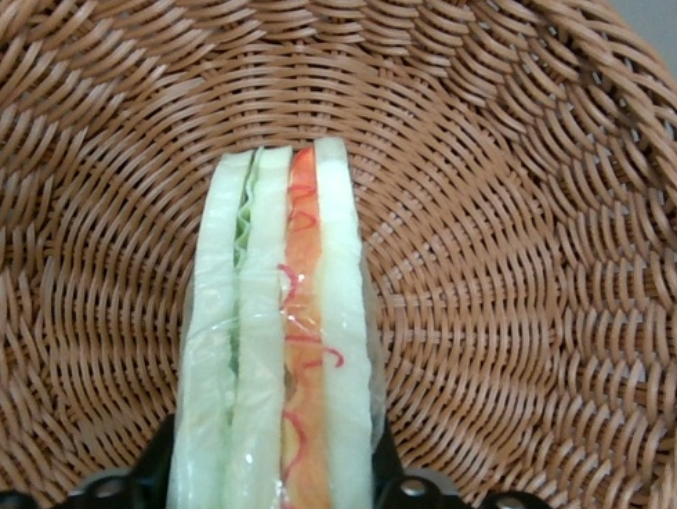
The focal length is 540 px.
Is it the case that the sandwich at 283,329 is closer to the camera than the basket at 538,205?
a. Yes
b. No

a

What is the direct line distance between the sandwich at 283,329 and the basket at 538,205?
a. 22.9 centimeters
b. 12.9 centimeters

b

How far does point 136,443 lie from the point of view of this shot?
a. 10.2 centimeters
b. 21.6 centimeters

b

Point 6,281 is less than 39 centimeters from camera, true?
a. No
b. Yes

b

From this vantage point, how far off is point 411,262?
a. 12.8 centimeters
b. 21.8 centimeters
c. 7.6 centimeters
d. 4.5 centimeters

b

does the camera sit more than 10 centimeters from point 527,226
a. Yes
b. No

a

